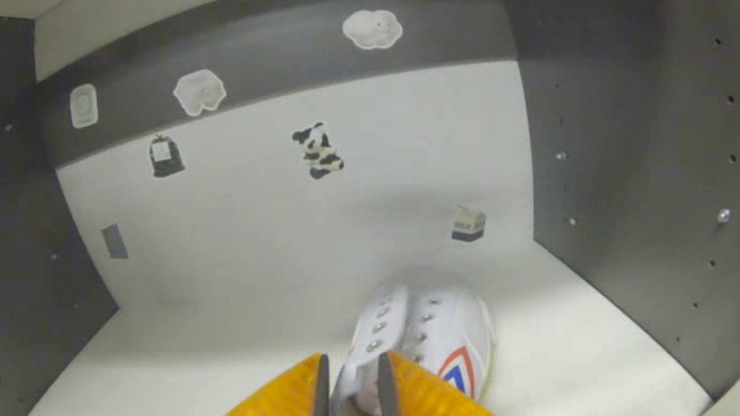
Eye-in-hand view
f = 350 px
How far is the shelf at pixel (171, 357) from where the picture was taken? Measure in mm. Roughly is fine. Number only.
226
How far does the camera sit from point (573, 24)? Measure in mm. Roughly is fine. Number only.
173
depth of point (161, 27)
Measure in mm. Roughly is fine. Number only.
231
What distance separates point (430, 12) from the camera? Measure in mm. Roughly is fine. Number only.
254
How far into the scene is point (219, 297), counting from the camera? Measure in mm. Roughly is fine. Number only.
326
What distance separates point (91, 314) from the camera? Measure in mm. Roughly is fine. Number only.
265
